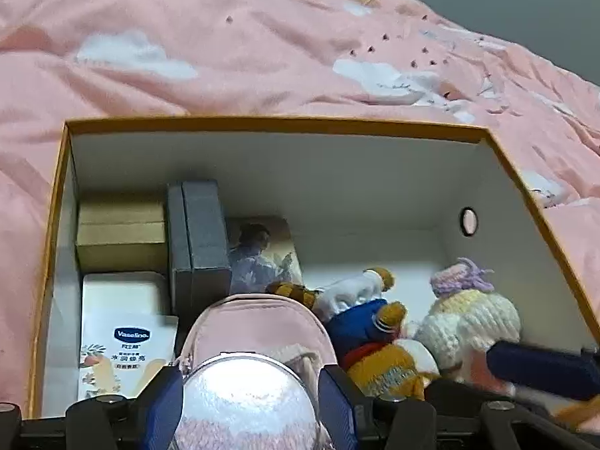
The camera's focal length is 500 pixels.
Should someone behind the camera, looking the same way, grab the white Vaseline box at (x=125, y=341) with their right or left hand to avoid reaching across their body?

Left.

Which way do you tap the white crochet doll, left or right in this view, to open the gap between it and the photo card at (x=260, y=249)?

Right.

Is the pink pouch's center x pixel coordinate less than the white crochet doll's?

Yes.

